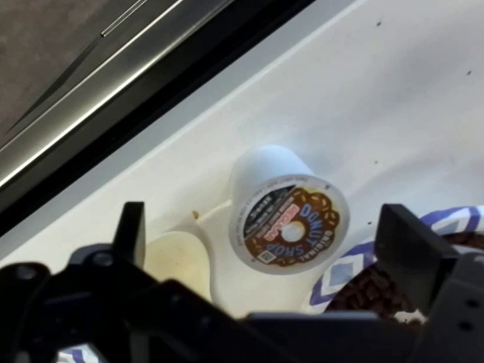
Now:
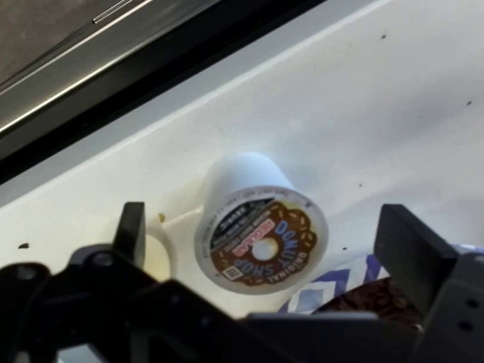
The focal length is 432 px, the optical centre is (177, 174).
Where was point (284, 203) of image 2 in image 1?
[305, 188]
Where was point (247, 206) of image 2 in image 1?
[272, 195]
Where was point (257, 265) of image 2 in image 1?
[288, 247]
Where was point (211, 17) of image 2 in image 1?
[217, 26]
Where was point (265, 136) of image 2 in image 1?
[281, 128]
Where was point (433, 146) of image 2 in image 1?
[440, 117]
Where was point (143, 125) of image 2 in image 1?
[169, 133]
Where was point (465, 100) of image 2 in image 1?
[465, 71]
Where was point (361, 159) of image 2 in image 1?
[373, 138]
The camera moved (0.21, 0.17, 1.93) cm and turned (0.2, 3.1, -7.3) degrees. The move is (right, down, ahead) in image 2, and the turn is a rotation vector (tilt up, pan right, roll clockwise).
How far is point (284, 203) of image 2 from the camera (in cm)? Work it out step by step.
Same point in image 1: (305, 188)
Lens distortion: small
Without the rotation = (305, 188) rotated by (-0.2, -3.1, 7.3) degrees = (277, 204)
Disparity in x = 277 - 284 = -7 px, too small to triangulate
Depth ~ 15.5 cm
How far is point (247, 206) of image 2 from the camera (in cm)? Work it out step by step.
Same point in image 1: (272, 195)
Lens distortion: small
Without the rotation = (272, 195) rotated by (-0.2, -3.1, 7.3) degrees = (244, 207)
Disparity in x = 244 - 247 = -3 px, too small to triangulate
Depth ~ 15.5 cm
